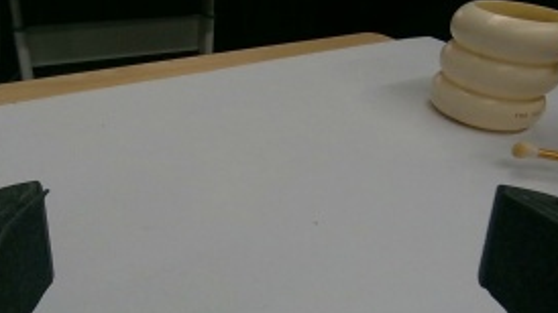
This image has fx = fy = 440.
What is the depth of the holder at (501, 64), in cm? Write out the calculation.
True span ≈ 12.2 cm
Edges: (486, 129), (525, 5)
Span in the image = √((525 - 486)² + (129 - 5)²) = 130 px
Distance = focal length × true span / span in the image = 440 × 12.2 / 130 = 41.3 cm
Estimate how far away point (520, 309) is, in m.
0.084
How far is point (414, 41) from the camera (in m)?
0.661
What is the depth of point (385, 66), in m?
0.558
